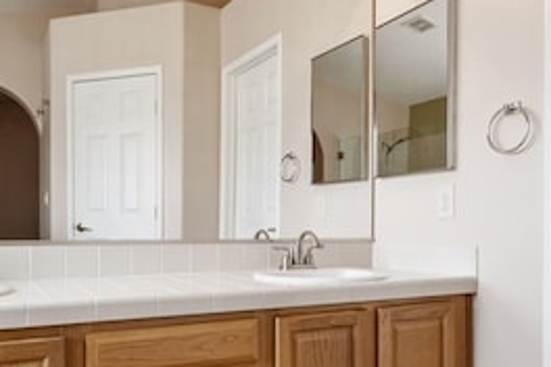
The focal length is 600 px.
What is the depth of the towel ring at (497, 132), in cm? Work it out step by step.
Edge pixels: (510, 101), (510, 156)
Actual size ≈ 18.0 cm
Apparent size = 156 − 101 = 55 px
Distance = focal length × actual size ÷ apparent size = 600 × 18.0 ÷ 55 = 196.4 cm
